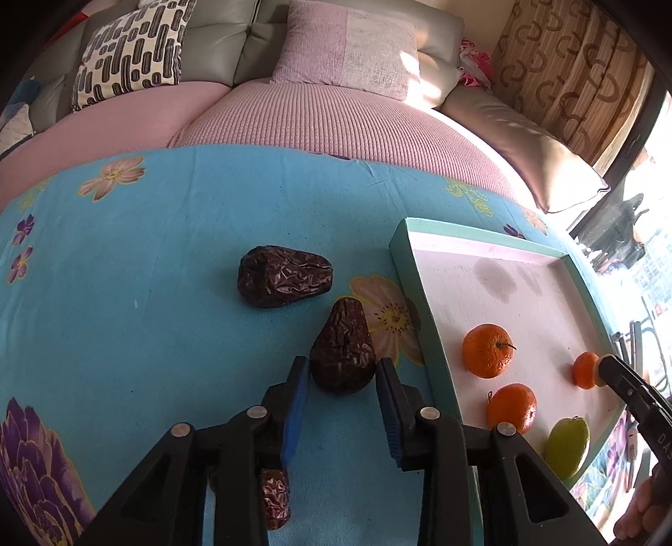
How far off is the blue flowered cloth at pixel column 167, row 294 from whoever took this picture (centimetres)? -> ~13.3 centimetres
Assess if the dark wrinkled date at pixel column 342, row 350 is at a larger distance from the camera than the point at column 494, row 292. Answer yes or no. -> no
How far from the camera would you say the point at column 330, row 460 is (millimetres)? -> ~109 millimetres
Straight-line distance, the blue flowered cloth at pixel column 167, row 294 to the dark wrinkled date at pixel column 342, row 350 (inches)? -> ~4.4 inches
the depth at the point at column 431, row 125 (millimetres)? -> ~430 millimetres
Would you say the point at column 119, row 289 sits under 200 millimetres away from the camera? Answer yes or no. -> yes
